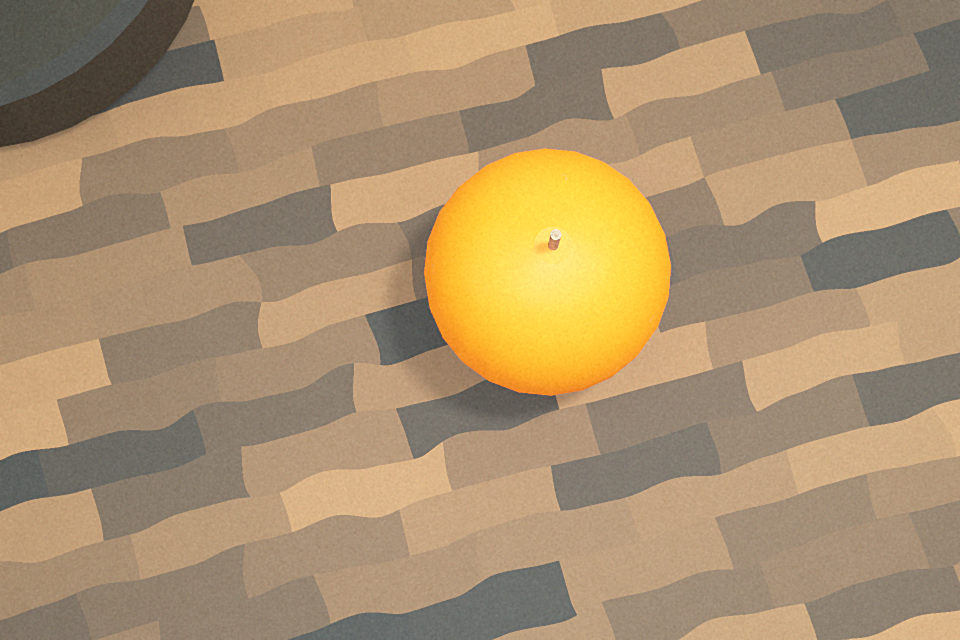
Operator: How far from the camera would you say the spot at pixel (733, 411) is? In inches, please. Return JSON.
Robot: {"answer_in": 13.3}
Operator: Looking at this photo, is the spot at pixel (589, 348) farther from the camera than the spot at pixel (771, 287)? Return JSON.
Robot: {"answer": false}
Operator: What's the distance to the spot at pixel (658, 240) from the camera position? In inches, please. Return JSON.
Robot: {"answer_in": 11.8}
Operator: Is the spot at pixel (521, 282) farther from the camera than the spot at pixel (775, 432), or is it the other way around? Return JSON.
Robot: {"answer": "spot at pixel (775, 432)"}
Operator: What is the Euclidean distance between the spot at pixel (589, 348) and the spot at pixel (733, 411)? In inches, please. Return JSON.
Robot: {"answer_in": 2.6}
Operator: Please estimate how far the spot at pixel (771, 287) lies from the spot at pixel (604, 342). In inches, please. Return JSON.
Robot: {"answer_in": 2.9}
Operator: How far is it from the spot at pixel (658, 240) over to the spot at pixel (775, 432)? In inches, please. Return JSON.
Robot: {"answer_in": 2.8}
Operator: How far from the camera would you say the spot at pixel (604, 342) is? In inches, please. Return JSON.
Robot: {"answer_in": 11.5}
